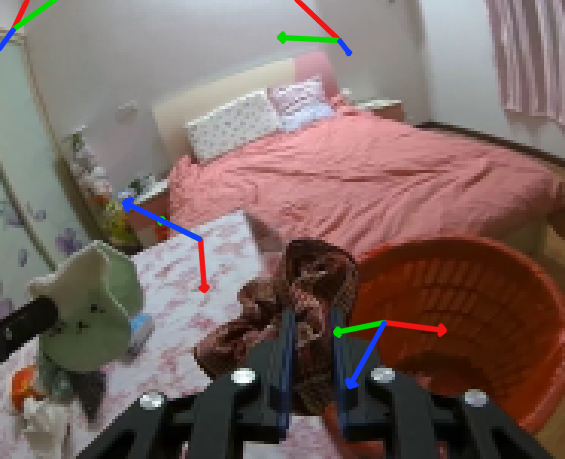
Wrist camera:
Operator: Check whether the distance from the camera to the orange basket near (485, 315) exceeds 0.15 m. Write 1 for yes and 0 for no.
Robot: 1
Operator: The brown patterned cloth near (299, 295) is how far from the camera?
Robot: 0.12 m
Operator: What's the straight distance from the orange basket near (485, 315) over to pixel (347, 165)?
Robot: 1.08 m
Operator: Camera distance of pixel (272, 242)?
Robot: 0.65 m
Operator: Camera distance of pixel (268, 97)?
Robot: 2.20 m
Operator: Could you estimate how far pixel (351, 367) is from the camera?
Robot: 0.08 m
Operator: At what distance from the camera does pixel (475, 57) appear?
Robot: 1.93 m
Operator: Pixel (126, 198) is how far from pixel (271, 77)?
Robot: 1.47 m
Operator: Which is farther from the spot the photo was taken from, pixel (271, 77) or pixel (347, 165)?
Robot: Pixel (271, 77)
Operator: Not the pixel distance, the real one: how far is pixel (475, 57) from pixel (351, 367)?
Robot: 2.93 m
